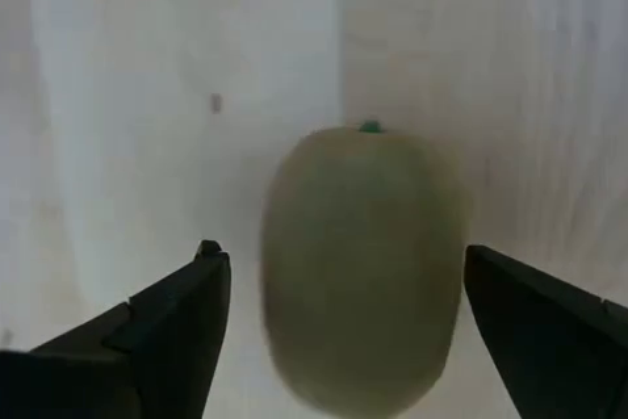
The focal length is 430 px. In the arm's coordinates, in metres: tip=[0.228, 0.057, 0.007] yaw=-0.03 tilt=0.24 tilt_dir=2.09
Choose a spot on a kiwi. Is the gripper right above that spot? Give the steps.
Kiwi: pixel (364, 269)
Where the gripper would land: (346, 260)
Gap right in the picture: about 0.004 m
Gap up in the picture: about 0.002 m
Picture right, in the arm's axes = (cos(yaw), sin(yaw)) = (cos(-0.03), sin(-0.03)) = (1.000, -0.030)
Picture up, in the arm's axes = (-sin(yaw), cos(yaw)) = (0.030, 1.000)
Move = gap right * picture right + gap up * picture up = 0.004 * (1.000, -0.030) + 0.002 * (0.030, 1.000) = (0.004, 0.002) m
Target = tip + move = (0.228, 0.057) + (0.004, 0.002) = (0.232, 0.059) m
Distance to move = sqrt(0.004^2 + 0.002^2) = 0.004 m
Lined up (within 0.02 m)? 0.004 < 0.02, so yes
